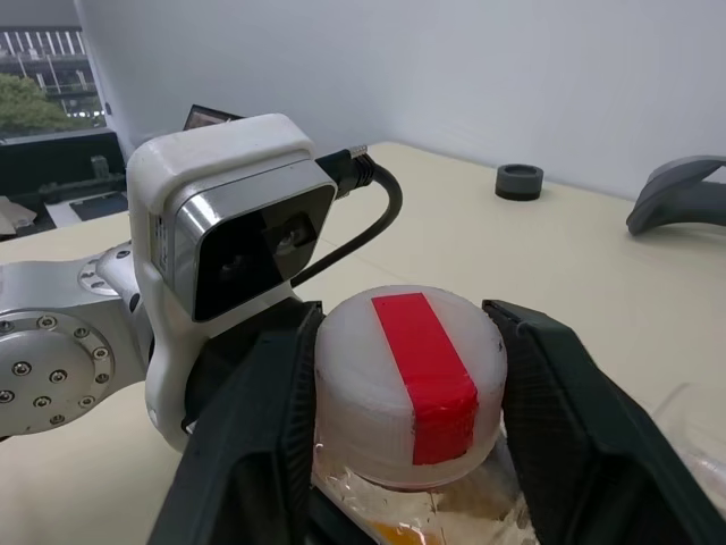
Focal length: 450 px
What depth would a depth sensor at the camera report for the point at (432,464)? In inches, please. Just the number.
3.1
What's the length of the vector from the point at (432,464) to the point at (262,170)? In inches, please. Just the number.
3.3
The point at (142,523) — depth? In inches, please. Just the number.
9.2
Is the distance from the camera to the point at (64,516) greater than the distance to the point at (545,327)?
yes
Need depth of the point at (185,338) from the camera. In inches, please. Just the number.
5.8
If you measured from the camera, would the point at (262,170) or the point at (514,410) be closer?
point at (514,410)
